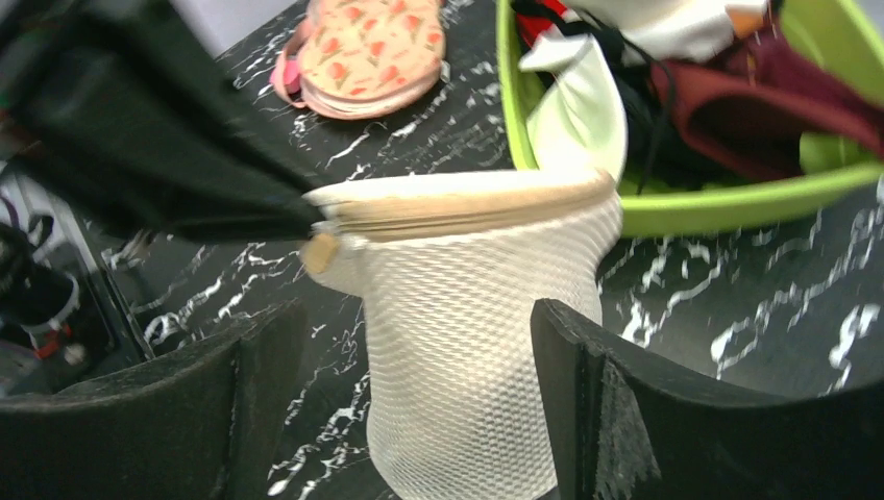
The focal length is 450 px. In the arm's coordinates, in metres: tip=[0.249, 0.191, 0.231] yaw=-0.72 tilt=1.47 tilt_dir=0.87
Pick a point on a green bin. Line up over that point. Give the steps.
Green bin: pixel (830, 30)
Where the gripper would land: (442, 348)
Offset right in the picture ~ 0.311 m
Offset up in the picture ~ 0.286 m
Picture right, in the arm's axes = (cos(yaw), sin(yaw)) = (cos(-0.72), sin(-0.72)) = (0.752, -0.659)
Picture up, in the arm's axes = (-sin(yaw), cos(yaw)) = (0.659, 0.752)
Move = offset right * picture right + offset up * picture up = 0.311 * (0.752, -0.659) + 0.286 * (0.659, 0.752) = (0.422, 0.010) m
Goal = tip + move = (0.249, 0.191) + (0.422, 0.010) = (0.671, 0.201) m
Distance to move = sqrt(0.422**2 + 0.010**2) = 0.422 m
Lined up before the move (within 0.02 m)? 0.422 >= 0.02, so no
